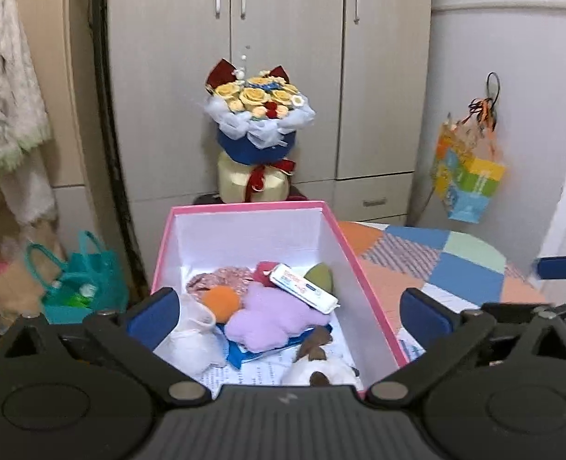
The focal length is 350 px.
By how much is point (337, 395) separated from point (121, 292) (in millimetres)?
1133

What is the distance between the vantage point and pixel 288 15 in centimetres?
86.4

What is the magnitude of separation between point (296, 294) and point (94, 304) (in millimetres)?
703

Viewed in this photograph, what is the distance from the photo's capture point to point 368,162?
3.908ft

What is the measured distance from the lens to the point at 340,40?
0.941 metres

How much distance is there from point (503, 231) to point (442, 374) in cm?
97.0

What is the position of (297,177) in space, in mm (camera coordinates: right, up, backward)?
(49, 175, -1146)

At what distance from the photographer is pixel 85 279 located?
911 mm

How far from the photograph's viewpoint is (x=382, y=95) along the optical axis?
42.16 inches

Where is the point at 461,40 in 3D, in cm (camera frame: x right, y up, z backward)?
(58.7, 60.9, -89.3)

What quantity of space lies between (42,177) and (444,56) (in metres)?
1.453

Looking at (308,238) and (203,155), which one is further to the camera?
(203,155)

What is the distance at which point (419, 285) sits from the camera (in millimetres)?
473

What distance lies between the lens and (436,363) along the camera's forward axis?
0.068 metres

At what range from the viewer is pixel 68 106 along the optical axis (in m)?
0.903

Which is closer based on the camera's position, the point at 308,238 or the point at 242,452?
the point at 242,452

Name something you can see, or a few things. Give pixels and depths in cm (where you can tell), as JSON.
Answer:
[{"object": "lilac plush flower", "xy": [275, 318], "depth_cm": 34.8}, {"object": "patchwork table", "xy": [444, 263], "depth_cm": 53.1}, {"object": "colourful paper bag", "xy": [467, 175], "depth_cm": 80.9}, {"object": "pink box", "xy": [347, 251], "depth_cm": 37.5}, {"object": "patterned cloth", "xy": [222, 279]}, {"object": "small white packet", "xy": [305, 291], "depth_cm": 37.7}]

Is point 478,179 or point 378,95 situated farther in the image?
point 378,95
